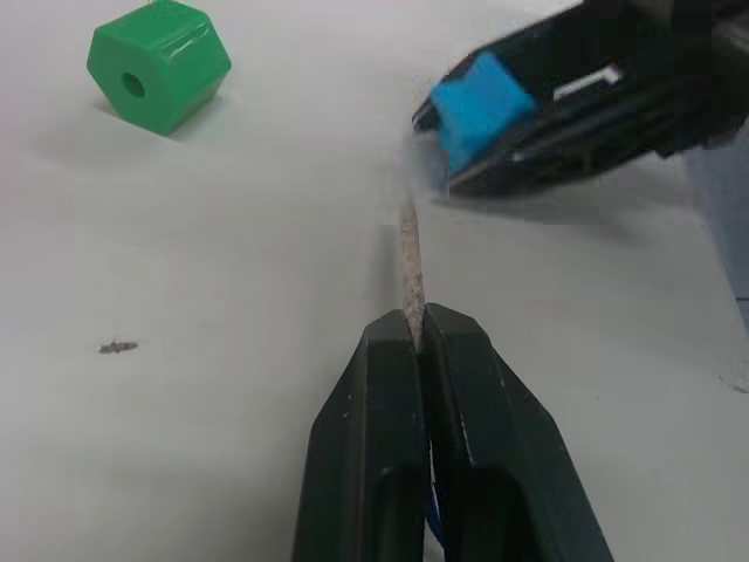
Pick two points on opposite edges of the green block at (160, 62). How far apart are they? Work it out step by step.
Physical span ≈ 3.9 cm
Opposite edges: (107, 98), (214, 27)
Span in pixels = √((214 − 107)² + (98 − 27)²) = 128 px
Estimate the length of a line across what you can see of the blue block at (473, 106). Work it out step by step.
Physical span ≈ 2.8 cm
Opposite edges: (438, 138), (509, 74)
Span in pixels = √((509 − 438)² + (138 − 74)²) = 96 px
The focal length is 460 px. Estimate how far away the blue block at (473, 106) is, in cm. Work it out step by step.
Distance from the camera = focal length × physical span ÷ span in pixels = 460 × 2.8 ÷ 96 = 13.4 cm
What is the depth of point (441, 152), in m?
0.172
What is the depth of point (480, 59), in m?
0.139
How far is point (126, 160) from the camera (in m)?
0.145
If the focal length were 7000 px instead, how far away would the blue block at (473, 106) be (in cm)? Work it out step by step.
Distance from the camera = focal length × physical span ÷ span in pixels = 7000 × 2.8 ÷ 96 = 204.2 cm
